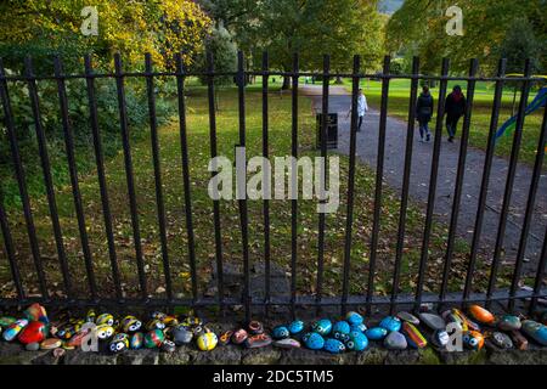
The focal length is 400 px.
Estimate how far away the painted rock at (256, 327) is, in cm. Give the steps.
Endpoints: (247, 327), (264, 327)
True size ~ 11.1 cm
Size in pixels = 264 - 247 = 17 px
Depth = focal length * true size / size in pixels = 400 * 11.1 / 17 = 261.2 cm
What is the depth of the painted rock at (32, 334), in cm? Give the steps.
Endpoints: (18, 335), (46, 335)
True size ~ 19.1 cm
Size in pixels = 46 - 18 = 28 px
Depth = focal length * true size / size in pixels = 400 * 19.1 / 28 = 272.9 cm
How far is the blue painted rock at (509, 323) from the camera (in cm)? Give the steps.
Endpoints: (497, 323), (521, 323)
True size ~ 16.5 cm
Size in pixels = 521 - 497 = 24 px
Depth = focal length * true size / size in pixels = 400 * 16.5 / 24 = 275.0 cm
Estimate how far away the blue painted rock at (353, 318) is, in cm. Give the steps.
Endpoints: (345, 318), (363, 318)
True size ~ 12.8 cm
Size in pixels = 363 - 345 = 18 px
Depth = focal length * true size / size in pixels = 400 * 12.8 / 18 = 284.4 cm
